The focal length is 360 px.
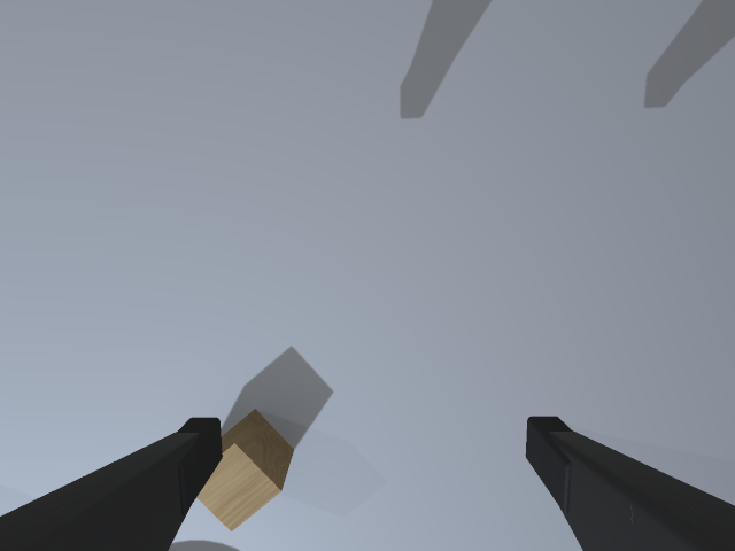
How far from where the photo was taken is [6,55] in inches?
6.30

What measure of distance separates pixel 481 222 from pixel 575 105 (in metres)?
0.07

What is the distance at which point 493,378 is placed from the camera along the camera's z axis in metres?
0.18

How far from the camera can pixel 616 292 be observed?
179 millimetres

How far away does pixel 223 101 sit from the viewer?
16.4cm

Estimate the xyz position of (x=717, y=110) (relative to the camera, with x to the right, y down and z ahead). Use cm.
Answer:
(16.5, -7.8, 16.9)

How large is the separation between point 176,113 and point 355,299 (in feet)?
0.39

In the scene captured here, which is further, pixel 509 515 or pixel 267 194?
pixel 509 515

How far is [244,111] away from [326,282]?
8.8 cm

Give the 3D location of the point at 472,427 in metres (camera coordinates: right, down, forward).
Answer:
(0.055, 0.079, 0.186)

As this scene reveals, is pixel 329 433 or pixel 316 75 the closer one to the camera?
pixel 316 75

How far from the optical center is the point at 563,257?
0.18m

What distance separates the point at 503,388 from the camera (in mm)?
184

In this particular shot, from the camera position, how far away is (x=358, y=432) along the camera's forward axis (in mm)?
186

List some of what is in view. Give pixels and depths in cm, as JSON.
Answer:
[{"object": "cube", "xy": [247, 471], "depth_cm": 15.5}]

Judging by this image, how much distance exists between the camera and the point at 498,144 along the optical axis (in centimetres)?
16.9
